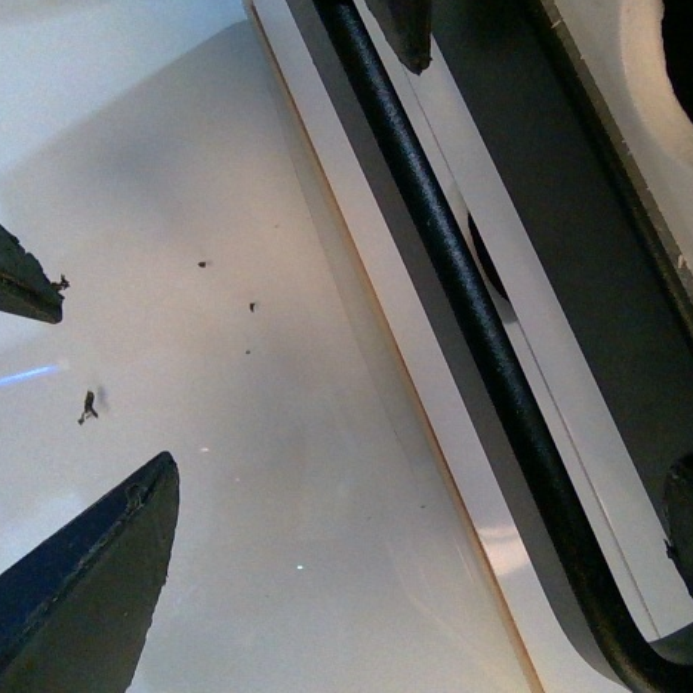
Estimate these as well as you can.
The handle near (x=468, y=330): lateral and vertical shift needed to align the TCP in meters? Digits only. Count right and down as positive.
(0.007, -0.026)
